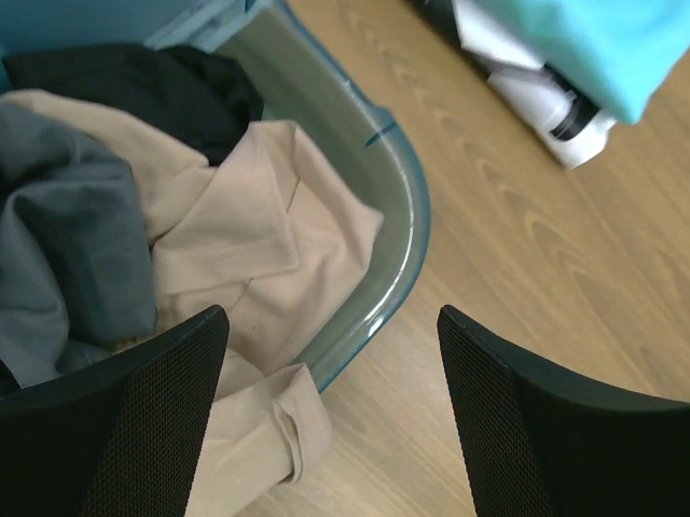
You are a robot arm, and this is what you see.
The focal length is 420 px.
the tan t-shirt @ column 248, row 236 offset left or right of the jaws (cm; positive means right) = -4.8
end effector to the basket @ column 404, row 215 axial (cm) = 9.0
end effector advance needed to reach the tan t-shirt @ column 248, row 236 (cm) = 7.8
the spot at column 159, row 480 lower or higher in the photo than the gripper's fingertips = lower
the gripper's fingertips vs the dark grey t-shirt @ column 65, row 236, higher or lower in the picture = lower
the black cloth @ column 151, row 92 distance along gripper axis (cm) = 13.5
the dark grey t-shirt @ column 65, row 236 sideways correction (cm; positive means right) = -12.5
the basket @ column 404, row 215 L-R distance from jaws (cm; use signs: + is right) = +3.8
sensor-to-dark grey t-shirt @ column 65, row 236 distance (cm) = 19.4
